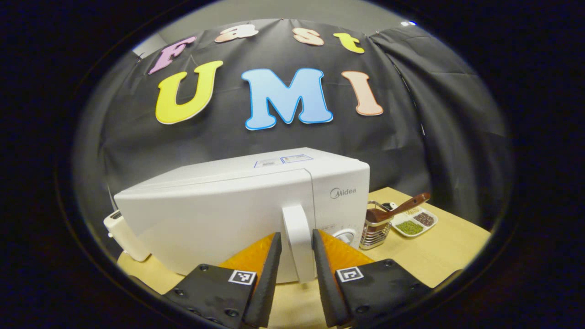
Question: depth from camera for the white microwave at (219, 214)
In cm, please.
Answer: That's 13.3 cm.

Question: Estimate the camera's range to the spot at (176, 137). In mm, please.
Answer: 434 mm.

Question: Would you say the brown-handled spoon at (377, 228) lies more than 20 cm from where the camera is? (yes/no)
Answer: Yes.

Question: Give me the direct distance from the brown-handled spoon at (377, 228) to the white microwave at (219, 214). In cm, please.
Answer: Around 31.3 cm, point to point.

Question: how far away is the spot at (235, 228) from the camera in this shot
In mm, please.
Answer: It's 139 mm away.

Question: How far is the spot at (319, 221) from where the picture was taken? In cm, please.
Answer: Maybe 15.7 cm.

